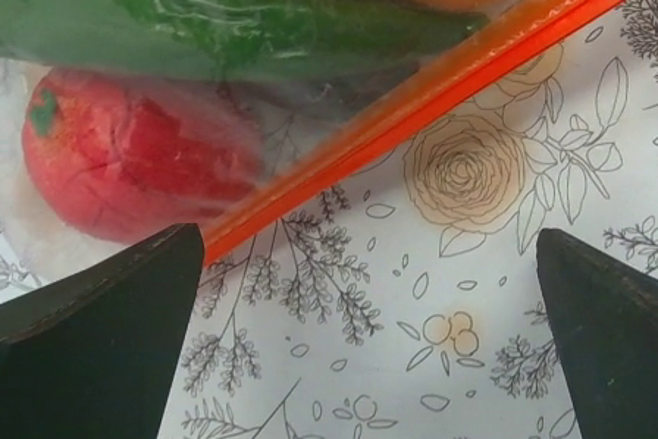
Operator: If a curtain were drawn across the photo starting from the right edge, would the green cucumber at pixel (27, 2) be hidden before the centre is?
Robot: No.
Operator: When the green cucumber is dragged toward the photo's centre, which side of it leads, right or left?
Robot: Right.
